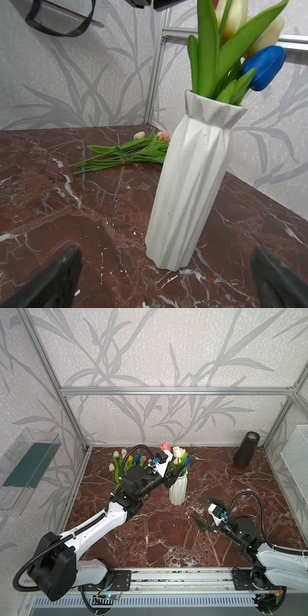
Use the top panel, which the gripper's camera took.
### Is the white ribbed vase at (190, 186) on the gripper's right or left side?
right

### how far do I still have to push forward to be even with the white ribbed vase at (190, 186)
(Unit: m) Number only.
0.104

